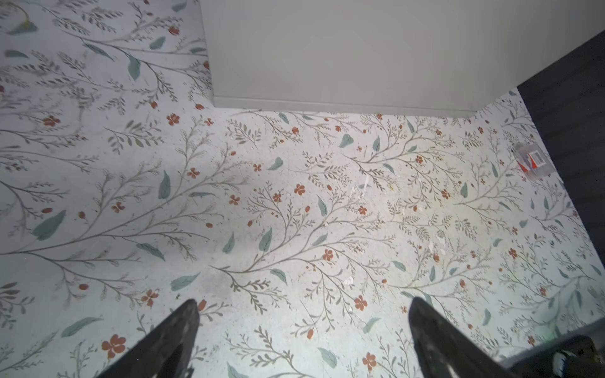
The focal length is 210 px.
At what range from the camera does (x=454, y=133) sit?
0.450m

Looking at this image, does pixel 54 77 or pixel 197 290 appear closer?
pixel 197 290

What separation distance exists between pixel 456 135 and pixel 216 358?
1.798 feet

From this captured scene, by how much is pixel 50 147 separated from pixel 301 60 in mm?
308

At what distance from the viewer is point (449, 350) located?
0.227 feet

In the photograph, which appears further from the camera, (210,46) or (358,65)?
(358,65)

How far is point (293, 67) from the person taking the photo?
27.2cm

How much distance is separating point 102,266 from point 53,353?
7.5 cm

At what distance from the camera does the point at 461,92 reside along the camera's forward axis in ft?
1.249

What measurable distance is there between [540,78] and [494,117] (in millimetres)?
245

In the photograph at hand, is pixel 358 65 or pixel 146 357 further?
pixel 358 65

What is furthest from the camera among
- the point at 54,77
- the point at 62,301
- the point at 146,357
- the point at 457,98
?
the point at 457,98

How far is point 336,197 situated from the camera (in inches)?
12.89

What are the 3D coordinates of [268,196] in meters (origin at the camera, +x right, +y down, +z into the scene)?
(-0.048, 0.010, 0.298)

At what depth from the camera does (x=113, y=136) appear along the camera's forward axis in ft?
0.873

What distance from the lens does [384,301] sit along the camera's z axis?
0.300 meters

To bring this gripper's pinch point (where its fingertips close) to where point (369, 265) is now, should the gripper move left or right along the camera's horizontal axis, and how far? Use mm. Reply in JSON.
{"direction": "right", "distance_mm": 98}

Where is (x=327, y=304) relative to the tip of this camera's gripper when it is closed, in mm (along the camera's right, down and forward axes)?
(33, 90, 184)

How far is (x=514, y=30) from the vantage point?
0.273 meters

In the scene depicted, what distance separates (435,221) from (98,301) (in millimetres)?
465

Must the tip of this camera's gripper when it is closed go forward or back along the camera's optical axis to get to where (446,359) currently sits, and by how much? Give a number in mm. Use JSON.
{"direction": "back", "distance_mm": 23}

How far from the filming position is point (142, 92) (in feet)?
0.957

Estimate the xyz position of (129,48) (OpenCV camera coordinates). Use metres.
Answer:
(-0.249, -0.190, 0.305)

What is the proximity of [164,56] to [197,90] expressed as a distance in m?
0.070

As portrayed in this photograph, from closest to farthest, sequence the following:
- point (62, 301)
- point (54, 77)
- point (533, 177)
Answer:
point (62, 301)
point (54, 77)
point (533, 177)

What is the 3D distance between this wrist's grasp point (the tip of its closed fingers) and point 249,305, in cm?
18.8

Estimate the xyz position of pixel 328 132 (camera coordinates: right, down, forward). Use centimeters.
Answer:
(4.3, -9.0, 35.9)
